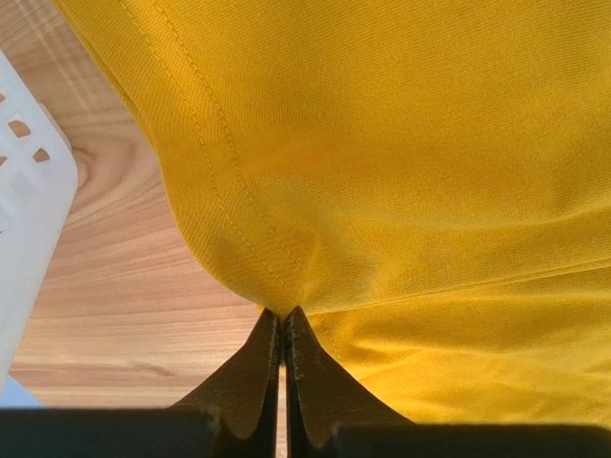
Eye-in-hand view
(1) From where this photo was taken, how far away is the spot at pixel (312,0)? Roughly is fine.
Solution: 11 cm or so.
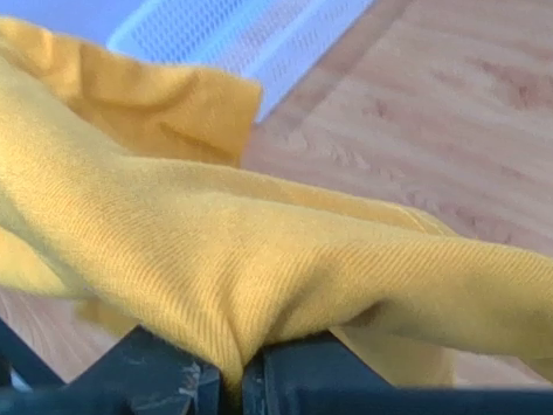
(2) From where this photo was taken, how far away is the spot at pixel (57,359)? Roughly is fine.
Solution: 83 cm or so.
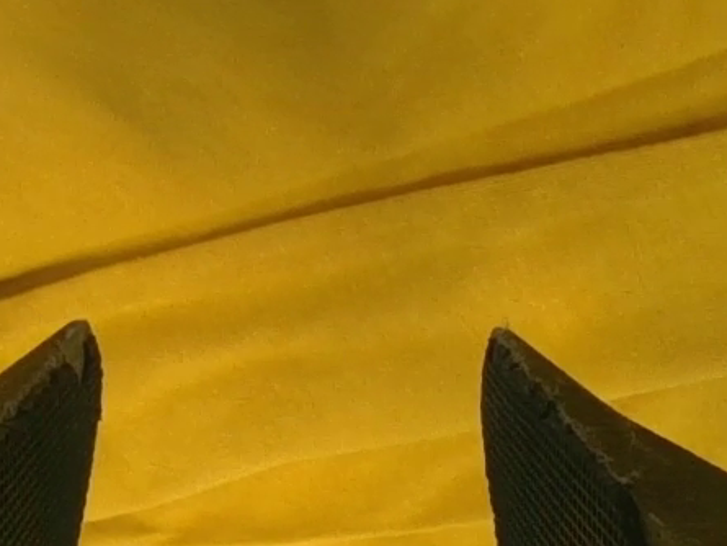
(3) From where this photo was taken, how far away is the spot at pixel (167,345)? Roughly is fine.
Solution: 20 cm or so.
